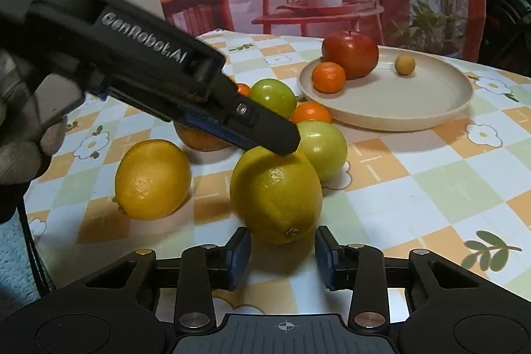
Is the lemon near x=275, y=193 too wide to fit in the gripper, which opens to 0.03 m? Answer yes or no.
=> yes
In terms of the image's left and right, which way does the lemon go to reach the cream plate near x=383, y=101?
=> right
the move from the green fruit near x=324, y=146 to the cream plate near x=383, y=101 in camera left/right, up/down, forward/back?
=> right by 0.080 m, up by 0.056 m, forward by 0.102 m
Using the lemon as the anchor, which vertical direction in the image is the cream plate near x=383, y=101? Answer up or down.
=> up
